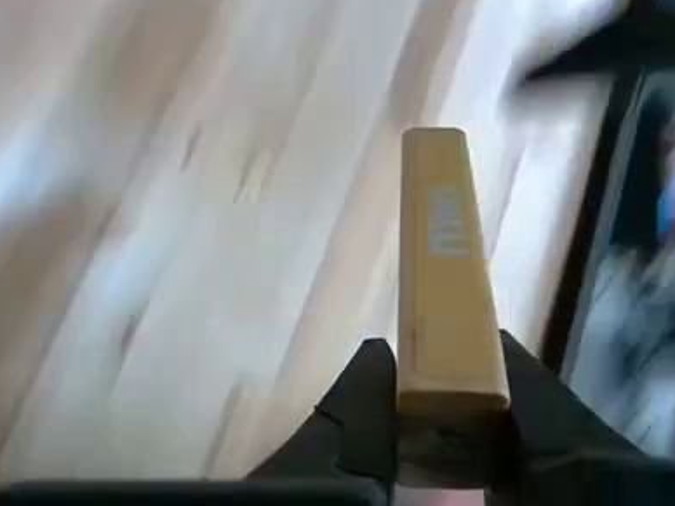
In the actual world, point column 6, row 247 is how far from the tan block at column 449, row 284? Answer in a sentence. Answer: The direct distance between point column 6, row 247 and the tan block at column 449, row 284 works out to 6.2 inches.
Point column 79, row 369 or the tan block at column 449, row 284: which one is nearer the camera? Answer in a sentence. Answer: Between point column 79, row 369 and the tan block at column 449, row 284, the lens is nearest to the tan block at column 449, row 284.
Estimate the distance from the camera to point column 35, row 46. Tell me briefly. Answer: Point column 35, row 46 sits 7.5 inches from the camera.
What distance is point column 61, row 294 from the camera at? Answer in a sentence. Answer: The estimated depth of point column 61, row 294 from the camera is 7.7 inches.
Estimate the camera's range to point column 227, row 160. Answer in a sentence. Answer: Point column 227, row 160 appears at a camera distance of 9.4 inches.
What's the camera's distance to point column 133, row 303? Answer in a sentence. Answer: The camera is separated from point column 133, row 303 by 8.4 inches.
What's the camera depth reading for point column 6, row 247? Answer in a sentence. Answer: From the lens, point column 6, row 247 is about 7.3 inches away.
